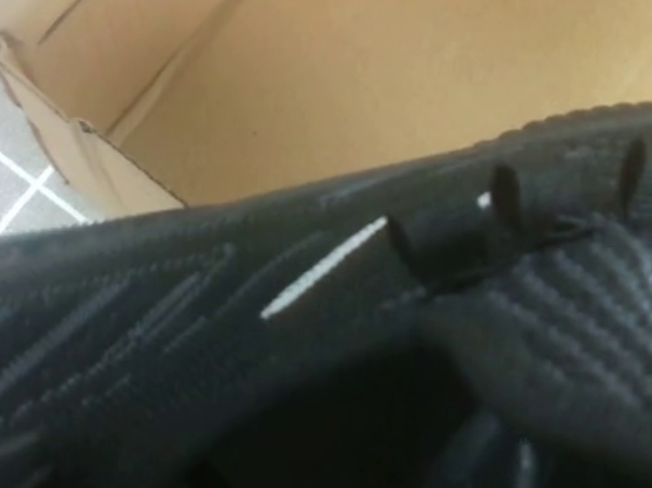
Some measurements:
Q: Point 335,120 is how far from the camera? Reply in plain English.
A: 385 mm from the camera.
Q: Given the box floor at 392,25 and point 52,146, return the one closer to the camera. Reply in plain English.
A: Point 52,146 is closer to the camera.
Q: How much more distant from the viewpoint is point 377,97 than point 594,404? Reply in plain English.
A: Around 305 mm deeper.
